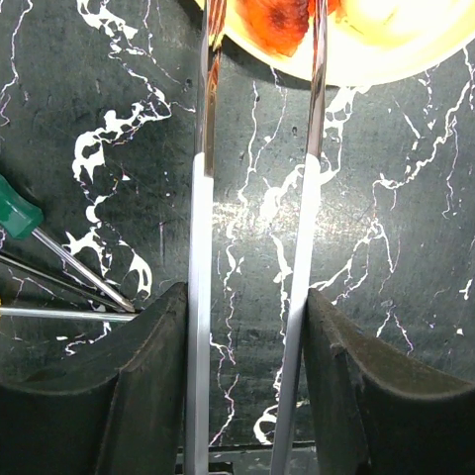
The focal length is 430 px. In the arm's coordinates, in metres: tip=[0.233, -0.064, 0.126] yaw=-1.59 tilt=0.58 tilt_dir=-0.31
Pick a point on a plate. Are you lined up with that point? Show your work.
Plate: at (363, 64)
Going straight down, the gripper lands at: (213, 212)
Gap right in the image: about 0.078 m
Gap up in the image: about 0.082 m
Image right, in the arm's axes = (cos(yaw), sin(yaw)) = (cos(-1.59), sin(-1.59)) = (-0.019, -1.000)
Image up, in the arm's axes = (-sin(yaw), cos(yaw)) = (1.000, -0.019)
Move = gap right * image right + gap up * image up = 0.078 * (-0.019, -1.000) + 0.082 * (1.000, -0.019) = (0.081, -0.080) m
Goal = tip + move = (0.233, -0.064) + (0.081, -0.080) = (0.314, -0.144) m
Length of the move = sqrt(0.081^2 + (-0.080)^2) = 0.114 m
Lined up (within 0.02 m)? 0.114 >= 0.02, so no
